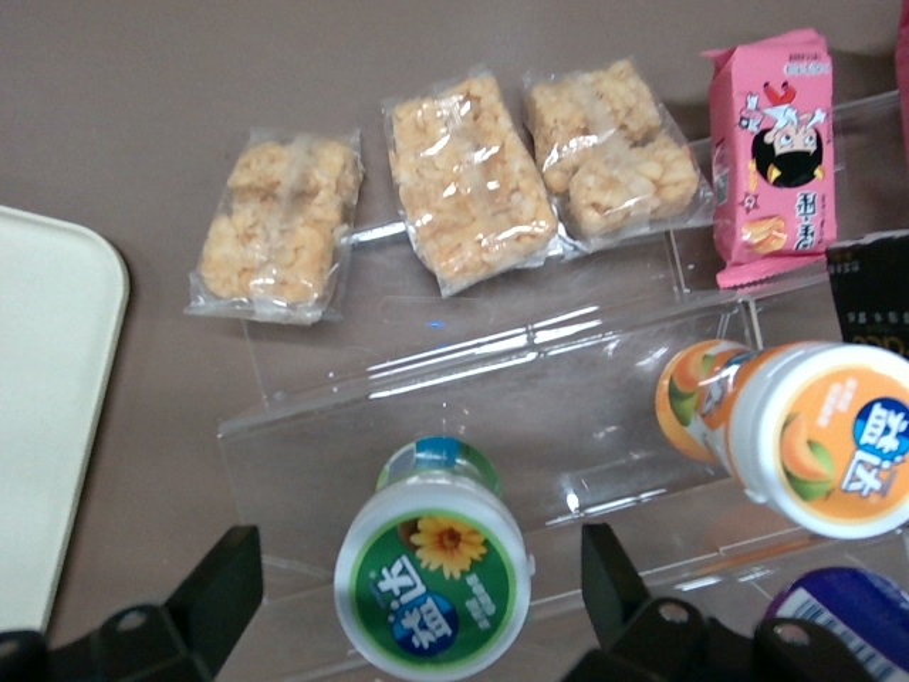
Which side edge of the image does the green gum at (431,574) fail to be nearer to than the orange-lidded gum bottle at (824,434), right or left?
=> right
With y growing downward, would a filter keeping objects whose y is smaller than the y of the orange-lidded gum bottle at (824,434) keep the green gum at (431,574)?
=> no
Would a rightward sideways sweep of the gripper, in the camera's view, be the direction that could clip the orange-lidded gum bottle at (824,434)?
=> yes
